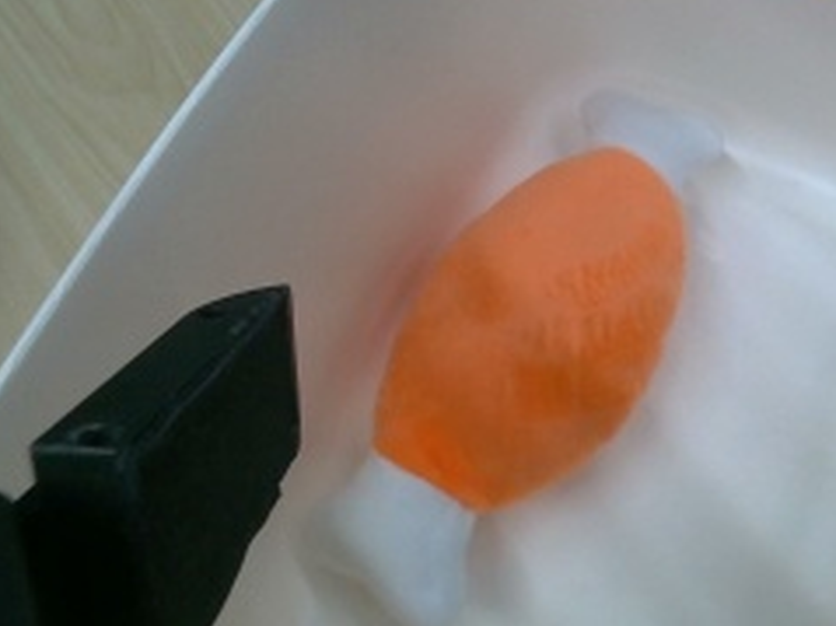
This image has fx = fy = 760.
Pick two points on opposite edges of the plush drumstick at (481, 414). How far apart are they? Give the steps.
Actual size: about 18.5 cm
Edge pixels: (369, 583), (679, 118)
Size in pixels = sqrt((679 - 369)^2 + (583 - 118)^2) = 559 px
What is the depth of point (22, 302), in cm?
27.3
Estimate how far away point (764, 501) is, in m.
0.247
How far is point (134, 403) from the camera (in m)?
0.066
